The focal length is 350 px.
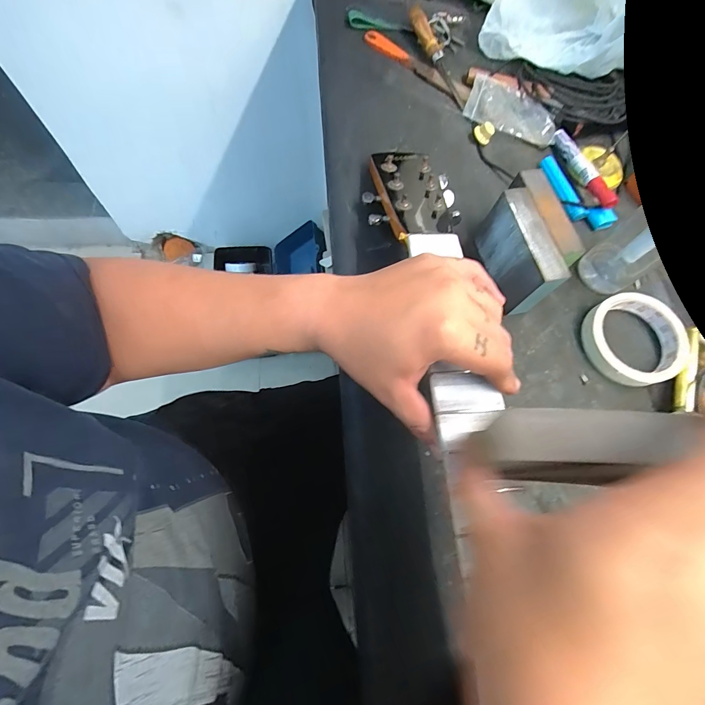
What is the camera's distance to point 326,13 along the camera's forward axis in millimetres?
555

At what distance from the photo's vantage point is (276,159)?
3.084 feet

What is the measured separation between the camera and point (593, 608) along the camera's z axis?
0.122 meters

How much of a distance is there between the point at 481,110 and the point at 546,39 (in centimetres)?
14.2

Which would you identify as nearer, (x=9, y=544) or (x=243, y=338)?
(x=9, y=544)

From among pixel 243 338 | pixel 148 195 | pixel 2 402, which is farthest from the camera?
pixel 148 195

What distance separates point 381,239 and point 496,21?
38.3cm

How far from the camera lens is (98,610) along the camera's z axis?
0.203 meters

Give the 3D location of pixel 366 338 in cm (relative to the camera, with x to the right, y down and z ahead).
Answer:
(1.0, -1.0, 23.4)

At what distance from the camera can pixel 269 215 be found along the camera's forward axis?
110.9 centimetres

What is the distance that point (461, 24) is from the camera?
517 mm

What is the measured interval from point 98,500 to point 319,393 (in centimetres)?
37.0

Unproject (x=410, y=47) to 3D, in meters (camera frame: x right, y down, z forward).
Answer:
(0.083, -0.435, 0.505)

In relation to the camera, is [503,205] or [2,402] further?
[503,205]

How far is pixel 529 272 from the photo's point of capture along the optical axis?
32.1cm

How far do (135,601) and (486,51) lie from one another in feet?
2.422

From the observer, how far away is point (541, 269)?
308 millimetres

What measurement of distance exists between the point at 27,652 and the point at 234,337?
192 millimetres

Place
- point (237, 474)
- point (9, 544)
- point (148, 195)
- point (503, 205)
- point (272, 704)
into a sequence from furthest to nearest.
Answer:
point (148, 195) > point (237, 474) > point (272, 704) > point (503, 205) > point (9, 544)

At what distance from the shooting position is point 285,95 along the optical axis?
0.757 m

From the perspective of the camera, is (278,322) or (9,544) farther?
(278,322)

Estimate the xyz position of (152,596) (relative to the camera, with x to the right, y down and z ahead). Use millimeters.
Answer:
(-143, 174, 253)

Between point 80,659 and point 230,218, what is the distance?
115.0 centimetres
